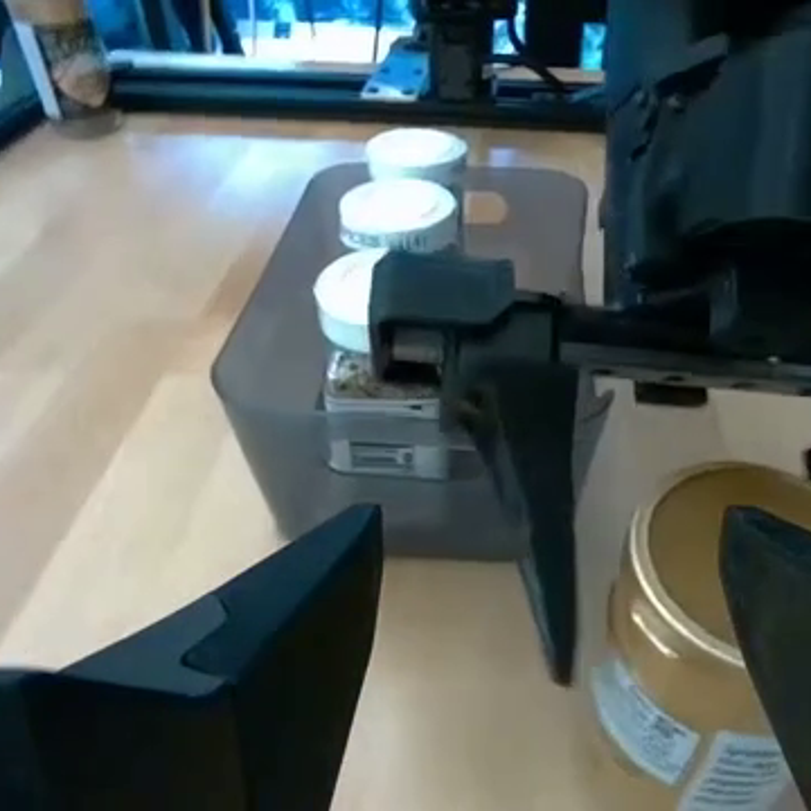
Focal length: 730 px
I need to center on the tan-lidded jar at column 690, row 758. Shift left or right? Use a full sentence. Relative to my fingers, the tan-lidded jar at column 690, row 758 is on my right.
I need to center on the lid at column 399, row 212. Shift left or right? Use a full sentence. Relative to my fingers, the lid at column 399, row 212 is on my left.
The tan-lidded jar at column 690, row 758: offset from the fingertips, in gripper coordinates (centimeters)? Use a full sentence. The TCP reaches the tan-lidded jar at column 690, row 758 after a tool-frame translation of 4.2 centimeters to the right, 7.7 centimeters down and 3.4 centimeters forward.
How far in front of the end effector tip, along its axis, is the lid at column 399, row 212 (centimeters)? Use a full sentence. Moving straight along its axis, the tool tip reaches the level of the lid at column 399, row 212 after 18.6 centimeters.
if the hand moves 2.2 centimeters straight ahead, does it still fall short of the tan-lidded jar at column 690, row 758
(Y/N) Y
